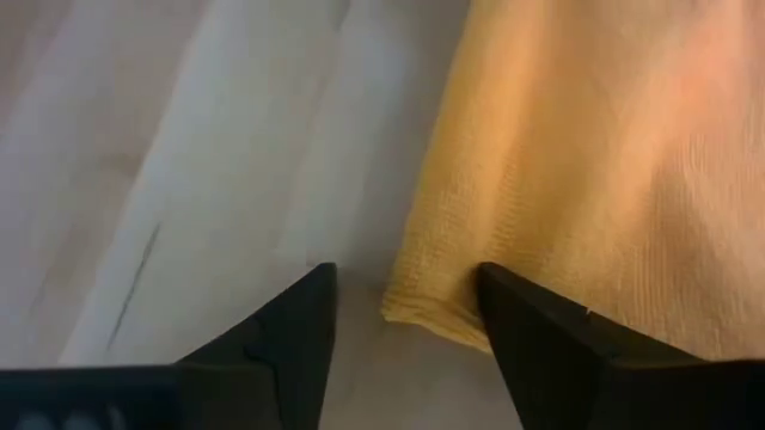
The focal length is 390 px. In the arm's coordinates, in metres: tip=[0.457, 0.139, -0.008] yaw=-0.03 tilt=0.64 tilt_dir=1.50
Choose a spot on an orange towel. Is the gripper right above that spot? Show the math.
Orange towel: at (593, 177)
Going straight down, the gripper lands at: (421, 280)
Error right in the image ≈ 0.053 m
Error up in the image ≈ 0.032 m
Image right, in the arm's axes = (cos(yaw), sin(yaw)) = (cos(-0.03), sin(-0.03)) = (1.000, -0.030)
Image up, in the arm's axes = (-sin(yaw), cos(yaw)) = (0.030, 1.000)
Move = error right · image right + error up · image up = 0.053 · (1.000, -0.030) + 0.032 · (0.030, 1.000) = (0.054, 0.030) m
New position = tip + move = (0.457, 0.139) + (0.054, 0.030) = (0.511, 0.169) m
Length of the move = √(0.054² + 0.030²) = 0.062 m
Lined up (within 0.02 m)? 0.062 ≥ 0.02, so no
